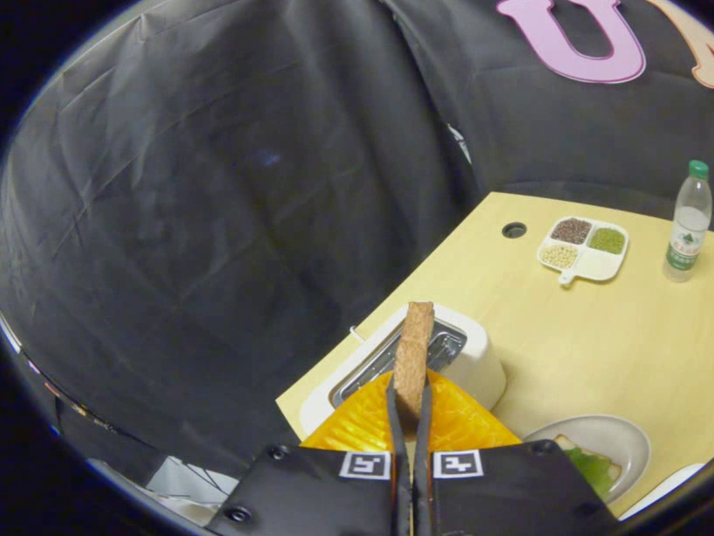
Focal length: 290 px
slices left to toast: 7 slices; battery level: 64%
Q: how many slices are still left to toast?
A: there are 7 slices left to toast.
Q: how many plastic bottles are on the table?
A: there's one bottle.
Q: the depth at the white toaster at column 471, row 362? Use a full sentence.
A: The depth of the white toaster at column 471, row 362 is 21.5cm.
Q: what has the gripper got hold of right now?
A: it's holding a brown slice that looks like bread.
Q: Measure the spot at pixel column 613, row 127 to the white toaster at column 471, row 362, straight line. Use a full sentence.
A: The estimated distance from the white toaster at column 471, row 362 to the spot at pixel column 613, row 127 is 63.1cm.
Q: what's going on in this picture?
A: a gripper is holding a brown slice over a white toaster on a light wooden table, with a divided dish of beans or grains, a plate and a plastic bottle nearby.
Q: Which one is more distant from the lens: the spot at pixel column 614, row 146 or the light wooden table at column 615, row 340? Use a full sentence.
A: Between the spot at pixel column 614, row 146 and the light wooden table at column 615, row 340, the object deeper in the scene is the spot at pixel column 614, row 146.
